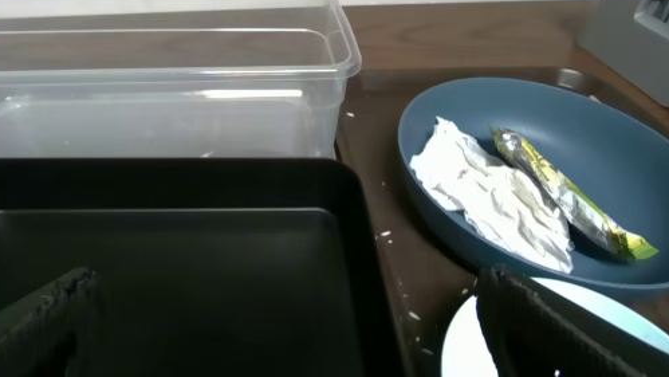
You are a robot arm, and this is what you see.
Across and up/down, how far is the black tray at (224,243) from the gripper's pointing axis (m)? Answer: To center the black tray at (224,243) on the tool axis, the gripper moves 0.042m to the left and 0.117m down.
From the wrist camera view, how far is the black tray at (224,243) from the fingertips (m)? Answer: The fingertips are 0.198m from the black tray at (224,243).
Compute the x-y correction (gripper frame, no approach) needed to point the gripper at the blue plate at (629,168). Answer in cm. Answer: The in-plane displacement from the gripper axis to the blue plate at (629,168) amounts to 25.5cm to the right and 9.2cm down.
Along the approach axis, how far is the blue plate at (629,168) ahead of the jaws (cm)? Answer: Approx. 21.0cm.
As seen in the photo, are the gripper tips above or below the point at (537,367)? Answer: In the photo, the gripper tips are above the point at (537,367).
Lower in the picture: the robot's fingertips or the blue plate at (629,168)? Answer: The robot's fingertips are lower in the picture.
